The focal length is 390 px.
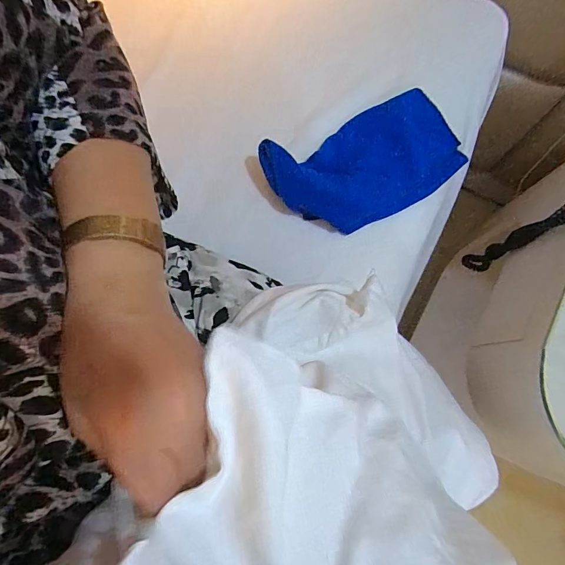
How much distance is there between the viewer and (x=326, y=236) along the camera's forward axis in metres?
0.52

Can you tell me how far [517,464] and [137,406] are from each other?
1067 mm

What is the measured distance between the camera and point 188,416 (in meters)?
0.18

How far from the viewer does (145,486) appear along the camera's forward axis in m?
0.18

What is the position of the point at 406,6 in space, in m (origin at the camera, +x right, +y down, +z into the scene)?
(0.190, -0.423, 0.605)

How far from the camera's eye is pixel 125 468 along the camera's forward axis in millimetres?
173

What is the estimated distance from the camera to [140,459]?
0.573 ft

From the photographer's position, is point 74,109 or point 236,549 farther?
point 74,109

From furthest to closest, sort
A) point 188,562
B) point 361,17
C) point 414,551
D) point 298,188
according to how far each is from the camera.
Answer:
point 361,17 → point 298,188 → point 414,551 → point 188,562

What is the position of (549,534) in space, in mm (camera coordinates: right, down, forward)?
(639, 603, 942)

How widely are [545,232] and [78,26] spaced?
0.60m

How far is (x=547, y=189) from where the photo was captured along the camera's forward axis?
2.368 feet

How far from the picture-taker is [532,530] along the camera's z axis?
0.96 m

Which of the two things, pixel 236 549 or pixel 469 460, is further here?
pixel 469 460

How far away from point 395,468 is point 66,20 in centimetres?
34.6

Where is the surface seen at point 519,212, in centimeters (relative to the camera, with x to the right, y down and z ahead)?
(46.4, -13.7, 77.0)

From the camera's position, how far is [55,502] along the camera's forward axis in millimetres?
199

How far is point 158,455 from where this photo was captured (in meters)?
0.18

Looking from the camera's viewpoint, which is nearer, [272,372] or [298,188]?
[272,372]

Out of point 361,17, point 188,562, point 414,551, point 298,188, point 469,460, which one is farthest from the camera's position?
point 361,17

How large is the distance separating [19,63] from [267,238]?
0.33 meters

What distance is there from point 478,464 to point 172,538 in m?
0.37

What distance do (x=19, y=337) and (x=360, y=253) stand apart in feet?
1.32
